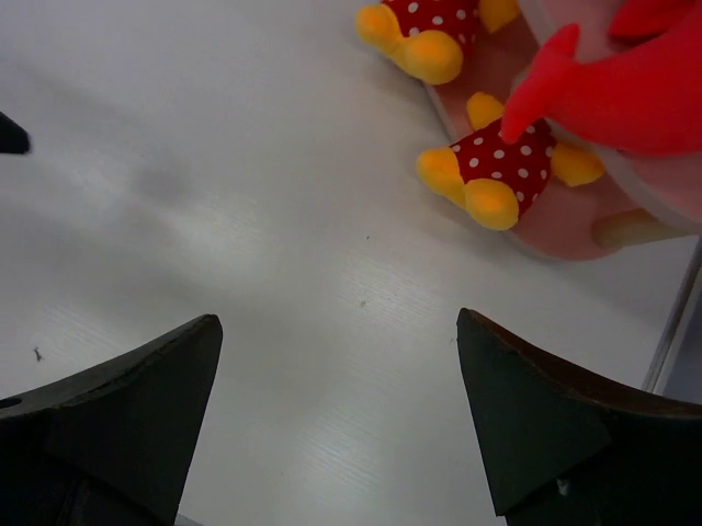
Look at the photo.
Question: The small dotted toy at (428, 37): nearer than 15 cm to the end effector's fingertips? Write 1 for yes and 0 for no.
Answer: 0

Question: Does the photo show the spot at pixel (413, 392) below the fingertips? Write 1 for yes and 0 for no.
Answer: 1

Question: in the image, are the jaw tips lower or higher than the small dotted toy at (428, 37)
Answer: lower

